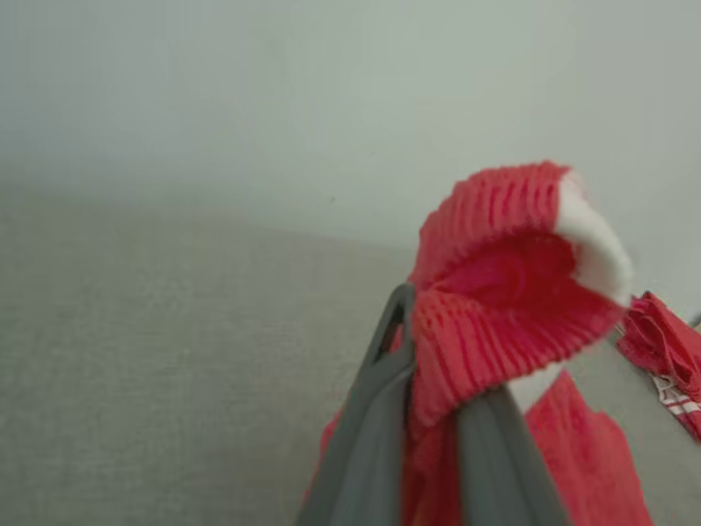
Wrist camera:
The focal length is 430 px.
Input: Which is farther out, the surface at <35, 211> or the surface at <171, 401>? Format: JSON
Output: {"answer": "surface at <35, 211>"}
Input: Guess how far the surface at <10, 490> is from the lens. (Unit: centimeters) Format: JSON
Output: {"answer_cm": 17.5}
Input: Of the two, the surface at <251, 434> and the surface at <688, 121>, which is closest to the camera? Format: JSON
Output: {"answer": "surface at <251, 434>"}
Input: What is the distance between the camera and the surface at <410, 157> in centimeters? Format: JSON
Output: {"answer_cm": 58.3}
